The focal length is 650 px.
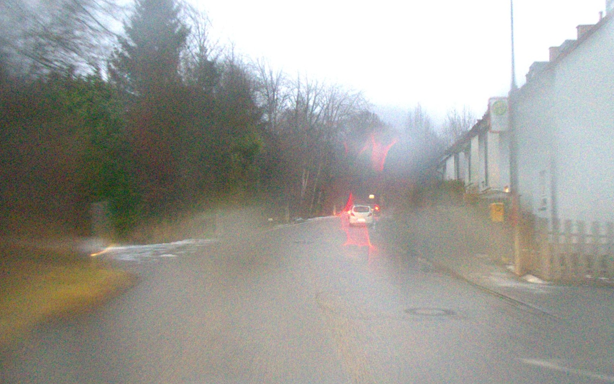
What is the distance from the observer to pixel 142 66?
2932cm

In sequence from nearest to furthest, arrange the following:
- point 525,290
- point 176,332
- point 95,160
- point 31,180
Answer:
point 176,332, point 525,290, point 31,180, point 95,160

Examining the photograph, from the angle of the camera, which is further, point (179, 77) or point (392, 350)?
point (179, 77)

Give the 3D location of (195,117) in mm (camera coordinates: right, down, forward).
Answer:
(-4526, -2891, 26413)

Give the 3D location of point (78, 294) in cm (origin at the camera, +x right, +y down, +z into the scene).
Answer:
(-351, 150, 992)

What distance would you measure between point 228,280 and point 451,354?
7.01m

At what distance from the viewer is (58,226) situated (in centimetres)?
1496

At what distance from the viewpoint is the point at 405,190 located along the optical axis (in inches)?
1256

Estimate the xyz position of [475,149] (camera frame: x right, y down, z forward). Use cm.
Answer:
(977, -234, 3744)

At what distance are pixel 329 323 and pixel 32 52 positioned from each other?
9.24 metres

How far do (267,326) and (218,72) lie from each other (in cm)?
2175

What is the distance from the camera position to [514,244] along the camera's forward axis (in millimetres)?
15638

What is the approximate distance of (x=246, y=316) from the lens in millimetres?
8665

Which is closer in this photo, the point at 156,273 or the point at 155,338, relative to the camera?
the point at 155,338

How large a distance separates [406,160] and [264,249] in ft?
122

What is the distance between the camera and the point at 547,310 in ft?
32.2

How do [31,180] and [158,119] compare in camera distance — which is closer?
[31,180]

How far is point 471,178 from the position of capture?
3737 centimetres

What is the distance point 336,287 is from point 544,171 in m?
10.9

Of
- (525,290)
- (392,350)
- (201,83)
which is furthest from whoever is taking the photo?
(201,83)

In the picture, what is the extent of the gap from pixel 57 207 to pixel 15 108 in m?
3.06

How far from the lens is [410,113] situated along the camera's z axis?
61.9 metres

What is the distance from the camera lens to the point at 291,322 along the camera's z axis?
8.68 m
